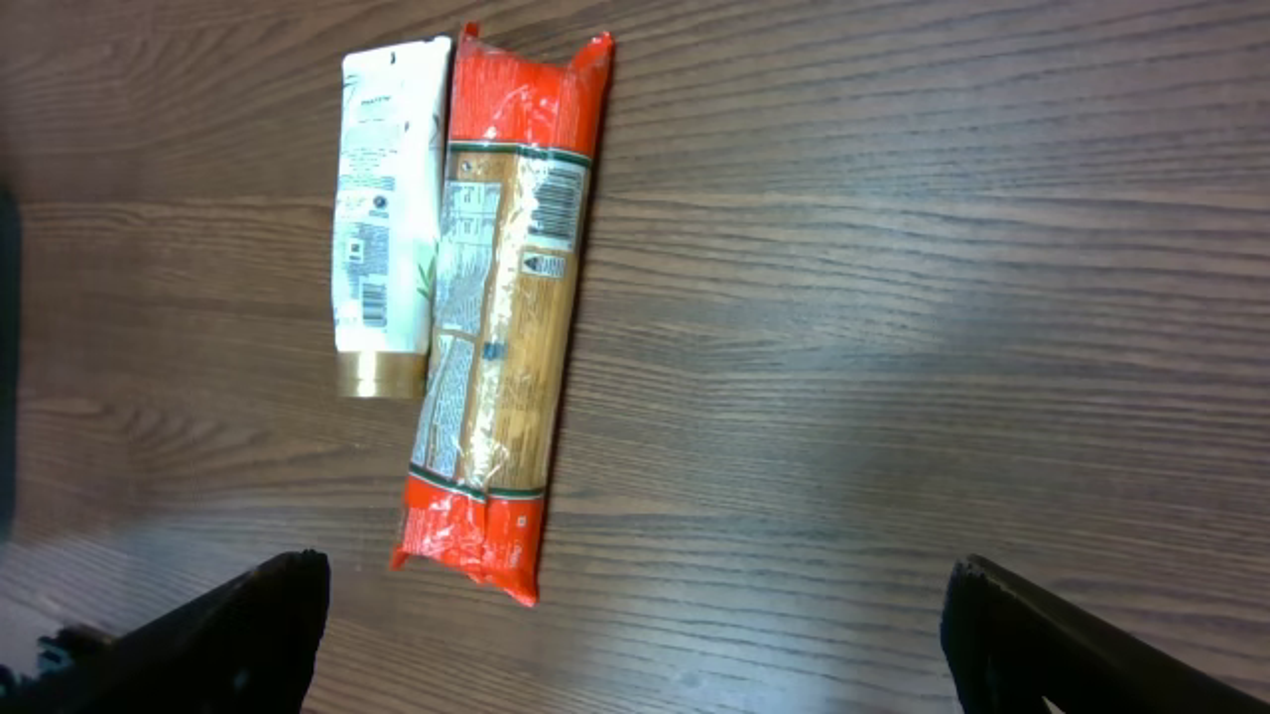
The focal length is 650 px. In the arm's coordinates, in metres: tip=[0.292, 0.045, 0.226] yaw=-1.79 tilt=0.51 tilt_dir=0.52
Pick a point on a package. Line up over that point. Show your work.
Package: pixel (526, 106)
Where the gripper would land: (800, 400)
Gap right in the image ≈ -0.134 m
Gap up in the image ≈ 0.145 m
Image right, in the arm's axes = (cos(yaw), sin(yaw)) = (cos(-1.79), sin(-1.79)) = (-0.217, -0.976)
Image up, in the arm's axes = (-sin(yaw), cos(yaw)) = (0.976, -0.217)
Move = gap right × image right + gap up × image up = -0.134 × (-0.217, -0.976) + 0.145 × (0.976, -0.217) = (0.171, 0.099) m
New position = tip + move = (0.292, 0.045) + (0.171, 0.099) = (0.463, 0.144) m
Distance to move = √(0.171² + 0.099²) = 0.198 m
Lined up before the move (within 0.02 m)? 0.198 ≥ 0.02, so no
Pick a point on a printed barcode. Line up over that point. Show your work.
Printed barcode: pixel (552, 221)
Where the gripper would land: (800, 400)
Gap right in the image ≈ -0.123 m
Gap up in the image ≈ 0.088 m
Image right, in the arm's axes = (cos(yaw), sin(yaw)) = (cos(-1.79), sin(-1.79)) = (-0.217, -0.976)
Image up, in the arm's axes = (-sin(yaw), cos(yaw)) = (0.976, -0.217)
Move = gap right × image right + gap up × image up = -0.123 × (-0.217, -0.976) + 0.088 × (0.976, -0.217) = (0.113, 0.101) m
New position = tip + move = (0.292, 0.045) + (0.113, 0.101) = (0.405, 0.146) m
Distance to move = √(0.113² + 0.101²) = 0.152 m
Lined up before the move (within 0.02 m)? 0.152 ≥ 0.02, so no
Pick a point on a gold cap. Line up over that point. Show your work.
Gold cap: pixel (378, 375)
Where the gripper would land: (800, 400)
Gap right in the image ≈ -0.222 m
Gap up in the image ≈ 0.006 m
Image right, in the arm's axes = (cos(yaw), sin(yaw)) = (cos(-1.79), sin(-1.79)) = (-0.217, -0.976)
Image up, in the arm's axes = (-sin(yaw), cos(yaw)) = (0.976, -0.217)
Move = gap right × image right + gap up × image up = -0.222 × (-0.217, -0.976) + 0.006 × (0.976, -0.217) = (0.054, 0.215) m
New position = tip + move = (0.292, 0.045) + (0.054, 0.215) = (0.346, 0.260) m
Distance to move = √(0.054² + 0.215²) = 0.222 m
Lined up before the move (within 0.02 m)? 0.222 ≥ 0.02, so no
